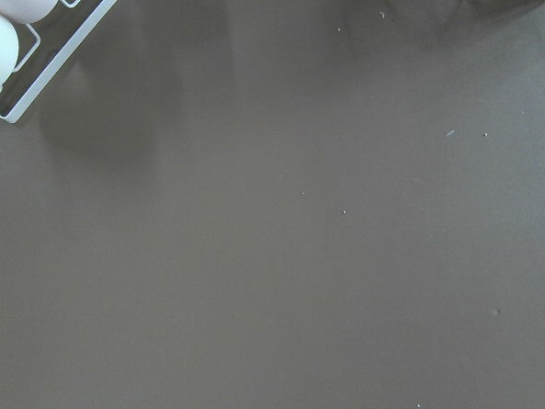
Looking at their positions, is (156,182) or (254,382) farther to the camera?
(156,182)

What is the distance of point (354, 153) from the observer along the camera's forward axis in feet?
1.341

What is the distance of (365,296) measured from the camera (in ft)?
1.268

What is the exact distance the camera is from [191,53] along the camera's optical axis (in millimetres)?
429

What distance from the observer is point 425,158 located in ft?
1.334

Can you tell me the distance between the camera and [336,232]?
0.397 metres

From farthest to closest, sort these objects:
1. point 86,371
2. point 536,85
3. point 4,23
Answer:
point 536,85 → point 86,371 → point 4,23

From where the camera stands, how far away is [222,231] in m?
0.399

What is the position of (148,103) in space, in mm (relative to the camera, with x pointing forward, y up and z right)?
(422, 100, -122)

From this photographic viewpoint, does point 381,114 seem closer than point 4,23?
No

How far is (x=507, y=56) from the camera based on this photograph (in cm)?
42.1

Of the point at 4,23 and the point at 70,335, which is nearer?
the point at 4,23

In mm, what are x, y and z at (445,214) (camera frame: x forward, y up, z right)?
(397, -9, 159)

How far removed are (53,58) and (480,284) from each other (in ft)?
1.517

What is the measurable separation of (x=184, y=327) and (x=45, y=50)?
311 millimetres

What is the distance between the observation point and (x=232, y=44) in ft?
1.410

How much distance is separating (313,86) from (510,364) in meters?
0.309

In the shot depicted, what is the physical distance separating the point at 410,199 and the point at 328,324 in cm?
13.8

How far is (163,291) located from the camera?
39.1 cm

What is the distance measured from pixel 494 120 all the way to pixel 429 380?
24.8cm

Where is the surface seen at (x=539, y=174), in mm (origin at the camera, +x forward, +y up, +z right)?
(402, 28, 249)

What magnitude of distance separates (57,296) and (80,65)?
0.229m

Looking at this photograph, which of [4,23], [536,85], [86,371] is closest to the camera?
[4,23]
